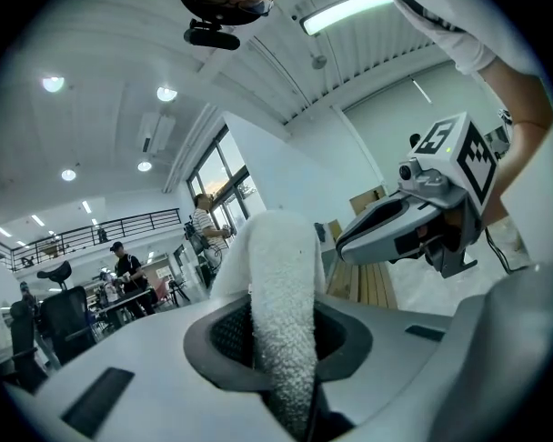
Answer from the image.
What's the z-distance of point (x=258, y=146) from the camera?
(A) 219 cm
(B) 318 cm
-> B
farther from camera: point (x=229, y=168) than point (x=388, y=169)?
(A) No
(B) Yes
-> B
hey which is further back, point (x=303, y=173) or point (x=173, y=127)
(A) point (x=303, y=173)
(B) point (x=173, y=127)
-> B
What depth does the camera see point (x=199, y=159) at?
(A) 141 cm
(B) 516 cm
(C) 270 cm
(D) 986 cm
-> B
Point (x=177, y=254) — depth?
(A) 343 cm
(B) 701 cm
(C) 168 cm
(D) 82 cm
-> B
